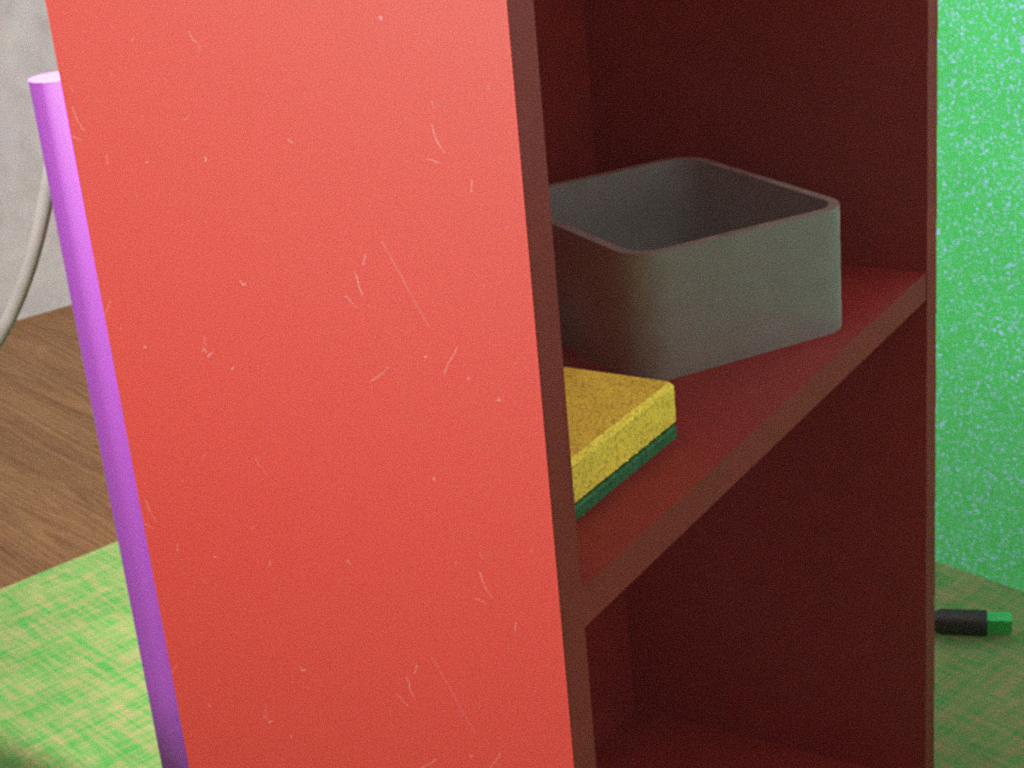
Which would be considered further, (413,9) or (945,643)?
(945,643)

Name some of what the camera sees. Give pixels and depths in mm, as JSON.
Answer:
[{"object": "plug", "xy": [972, 622], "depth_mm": 1090}]

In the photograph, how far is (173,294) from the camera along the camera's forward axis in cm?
58.2

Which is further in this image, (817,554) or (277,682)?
(817,554)

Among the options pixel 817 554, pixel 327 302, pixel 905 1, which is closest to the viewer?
pixel 327 302

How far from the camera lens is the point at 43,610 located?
1.248 m

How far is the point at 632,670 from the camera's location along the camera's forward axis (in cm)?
101.7

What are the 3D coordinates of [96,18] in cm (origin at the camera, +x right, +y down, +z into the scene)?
(-13.9, -12.2, 55.5)

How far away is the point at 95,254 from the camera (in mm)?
596

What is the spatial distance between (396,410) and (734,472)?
164 mm

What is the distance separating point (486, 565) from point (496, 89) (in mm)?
161

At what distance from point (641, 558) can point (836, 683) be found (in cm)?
39.3

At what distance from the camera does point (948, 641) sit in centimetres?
109.5

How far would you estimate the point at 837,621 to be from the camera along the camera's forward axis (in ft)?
3.034

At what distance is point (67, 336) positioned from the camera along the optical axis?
4.133 m

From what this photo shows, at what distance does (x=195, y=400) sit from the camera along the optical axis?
0.596 m

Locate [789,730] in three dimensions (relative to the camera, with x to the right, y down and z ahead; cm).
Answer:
(16.2, 20.2, 97.0)

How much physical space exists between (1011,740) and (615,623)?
244 mm
